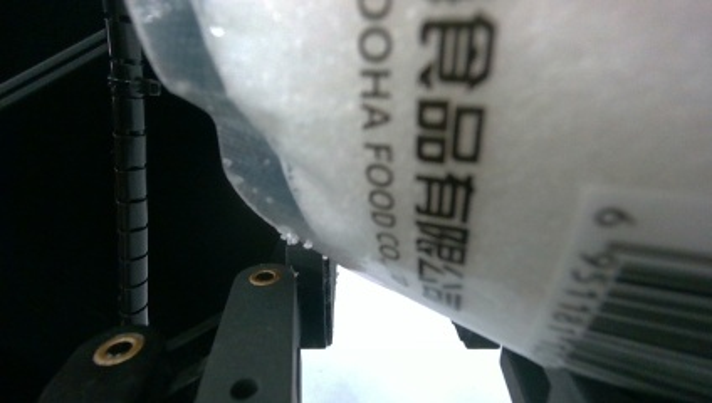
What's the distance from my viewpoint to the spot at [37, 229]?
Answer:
28.8 in.
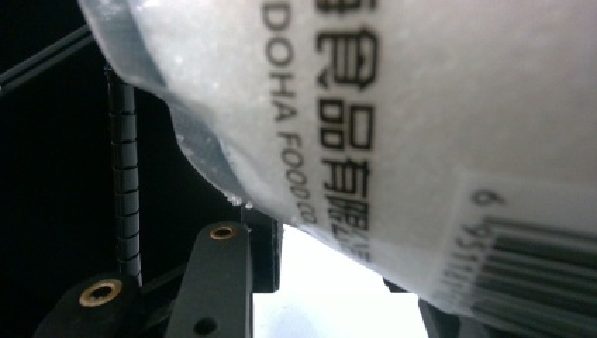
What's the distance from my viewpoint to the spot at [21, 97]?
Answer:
27.1 in.
